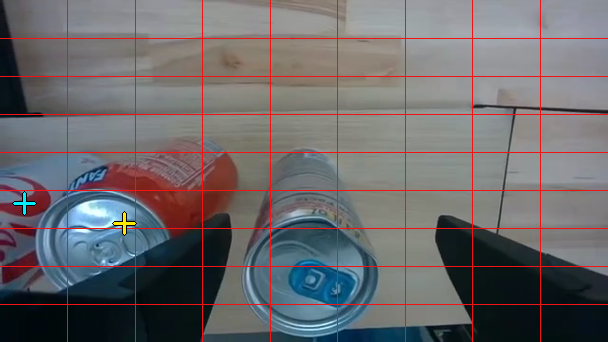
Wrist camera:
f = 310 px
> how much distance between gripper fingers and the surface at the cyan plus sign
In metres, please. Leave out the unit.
0.158
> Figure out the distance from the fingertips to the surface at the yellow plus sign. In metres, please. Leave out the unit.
0.082
